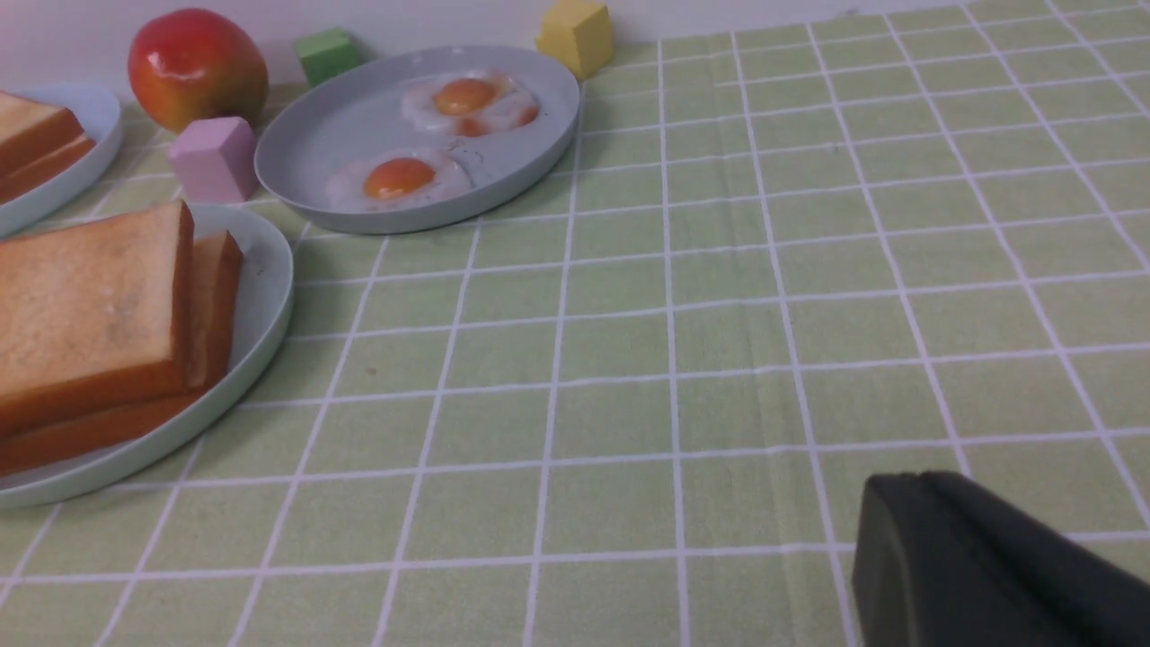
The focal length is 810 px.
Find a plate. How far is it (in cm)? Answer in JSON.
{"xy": [341, 127], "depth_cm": 50.6}
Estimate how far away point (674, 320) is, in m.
0.345
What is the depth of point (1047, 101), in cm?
42.6
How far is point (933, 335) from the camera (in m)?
0.318
